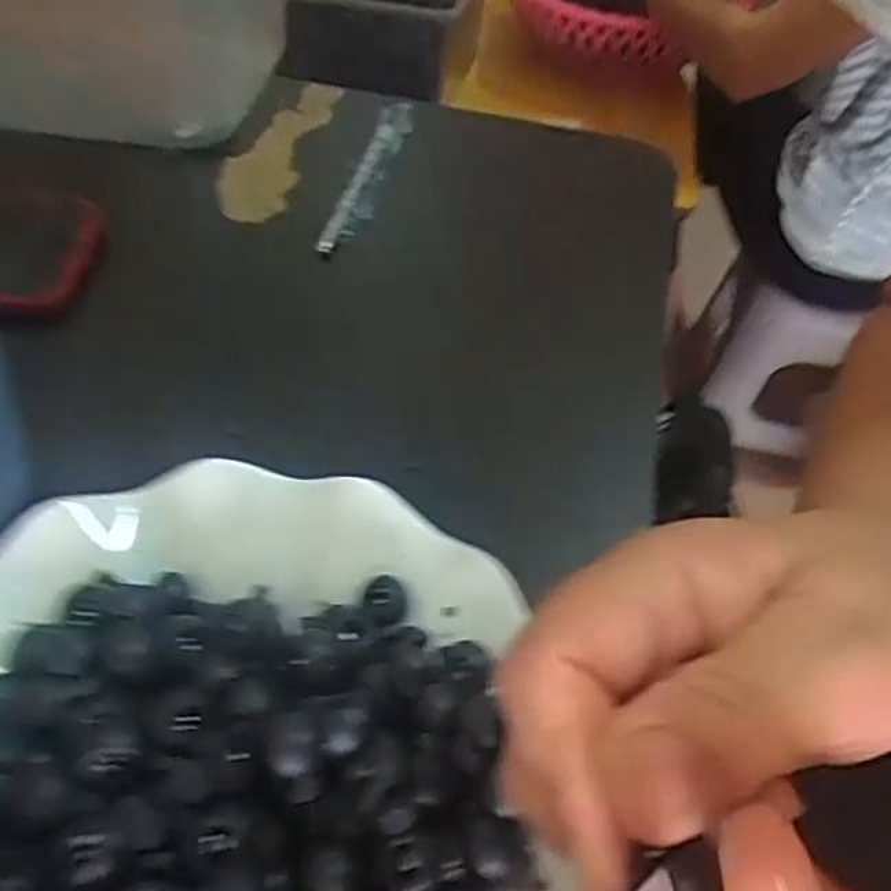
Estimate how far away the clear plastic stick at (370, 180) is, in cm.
39.9
